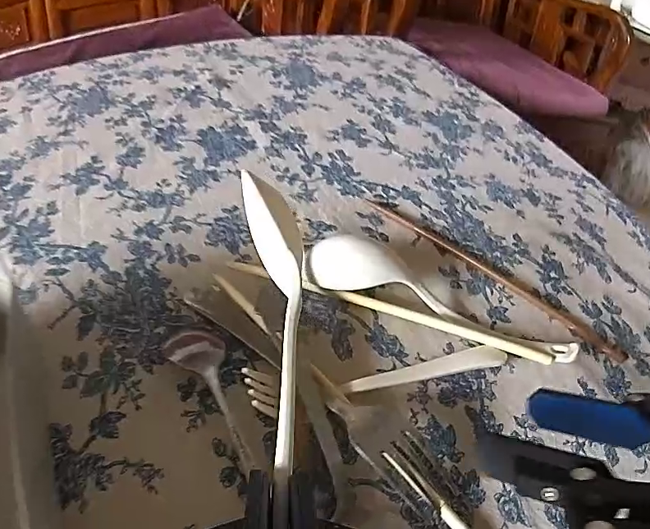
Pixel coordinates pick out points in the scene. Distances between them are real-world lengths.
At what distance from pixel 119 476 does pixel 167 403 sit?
0.04 metres

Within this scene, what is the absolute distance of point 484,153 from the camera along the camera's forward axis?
462mm

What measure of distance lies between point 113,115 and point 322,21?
1.504 feet

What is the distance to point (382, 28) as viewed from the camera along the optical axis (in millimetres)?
836

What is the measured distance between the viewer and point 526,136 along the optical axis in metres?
0.52

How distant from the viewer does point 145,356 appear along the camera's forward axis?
0.24 metres

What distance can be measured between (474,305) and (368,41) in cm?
52.8

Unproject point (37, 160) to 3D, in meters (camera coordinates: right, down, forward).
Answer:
(-0.236, -0.097, 0.369)

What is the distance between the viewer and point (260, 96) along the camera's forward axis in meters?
0.49

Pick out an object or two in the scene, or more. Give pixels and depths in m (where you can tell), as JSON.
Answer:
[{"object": "blue-flowered tablecloth", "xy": [117, 163], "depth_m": 0.371}, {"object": "cream plastic spoon", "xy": [289, 360]}]

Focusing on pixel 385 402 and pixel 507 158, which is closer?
pixel 385 402

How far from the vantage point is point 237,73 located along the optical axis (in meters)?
0.53

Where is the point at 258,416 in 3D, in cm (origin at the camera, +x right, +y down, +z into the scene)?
(-3.0, 6.9, 22.2)

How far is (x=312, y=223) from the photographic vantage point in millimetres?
337

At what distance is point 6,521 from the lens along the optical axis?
162 mm

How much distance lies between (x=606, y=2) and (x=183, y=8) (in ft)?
4.50

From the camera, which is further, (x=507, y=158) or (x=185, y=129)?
(x=507, y=158)

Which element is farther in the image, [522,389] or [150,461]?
[522,389]
